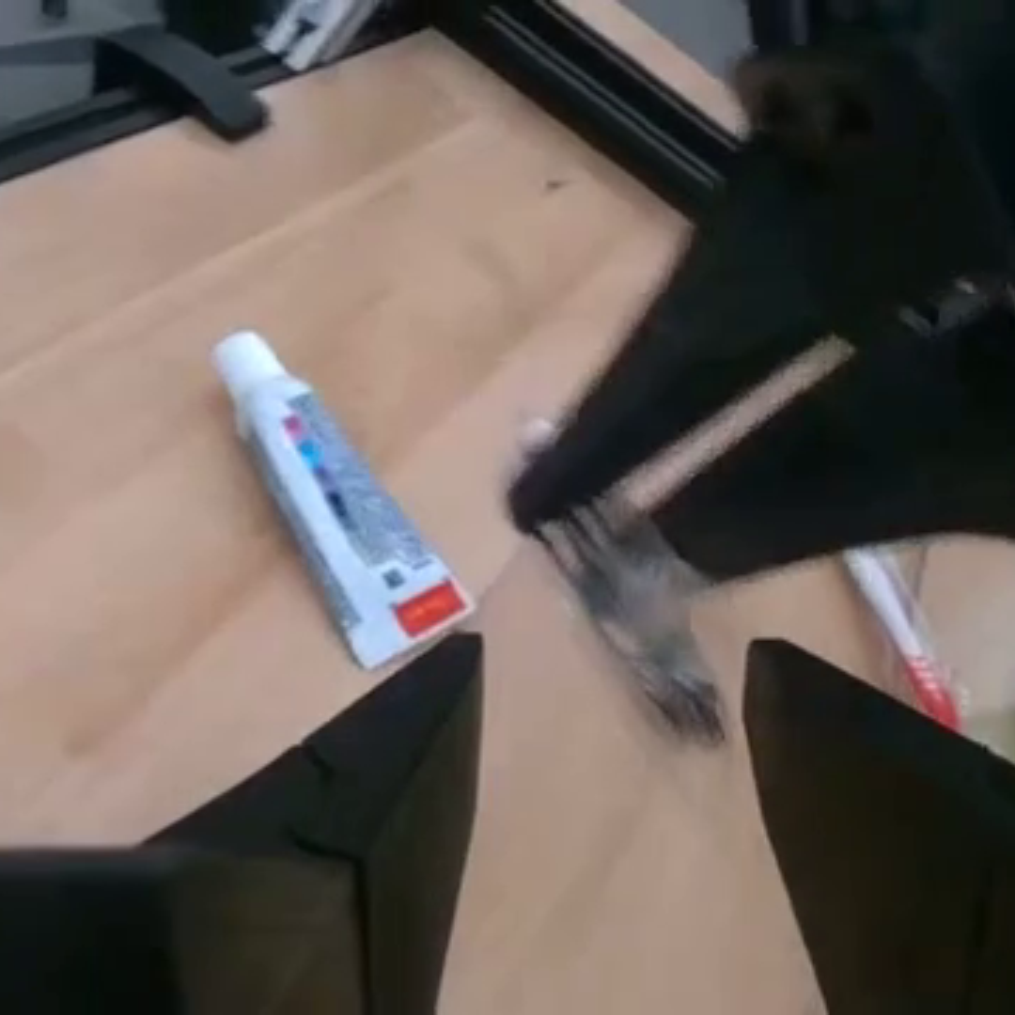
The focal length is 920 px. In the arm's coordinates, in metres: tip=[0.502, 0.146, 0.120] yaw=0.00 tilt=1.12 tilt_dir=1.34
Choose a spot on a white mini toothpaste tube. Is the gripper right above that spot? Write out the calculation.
White mini toothpaste tube: pixel (334, 500)
Going straight down, the gripper lands at: (340, 949)
Error right in the picture: about -0.022 m
Error up in the picture: about 0.107 m
Picture right, in the arm's axes = (cos(yaw), sin(yaw)) = (cos(0.00), sin(0.00)) = (1.000, 0.000)
Picture up, in the arm's axes = (-sin(yaw), cos(yaw)) = (0.000, 1.000)
Move = error right * picture right + error up * picture up = -0.022 * (1.000, 0.000) + 0.107 * (0.000, 1.000) = (-0.022, 0.107) m
New position = tip + move = (0.502, 0.146) + (-0.022, 0.107) = (0.480, 0.253) m
Length of the move = sqrt((-0.022)^2 + 0.107^2) = 0.109 m
Lined up (within 0.02 m)? 0.109 >= 0.02, so no
